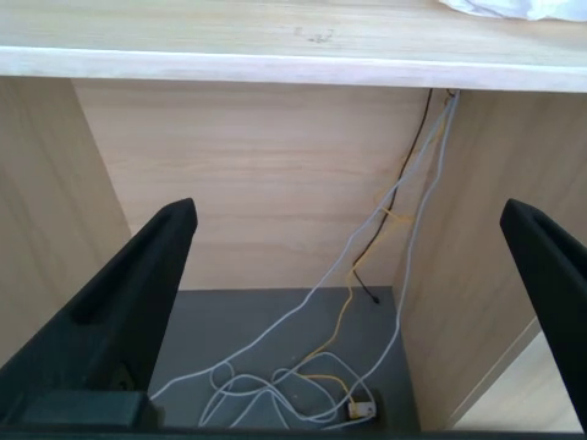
The spot at column 368, row 28 is at a depth of 29.4cm.
The distance from the spot at column 351, row 402 to the spot at column 217, row 252 is 51.6cm.
The spot at column 470, row 97 lies at a distance from the spot at column 368, row 28 of about 50.0cm.
The distance from the spot at column 154, row 137 to the spot at column 108, row 110 is 9.2cm.
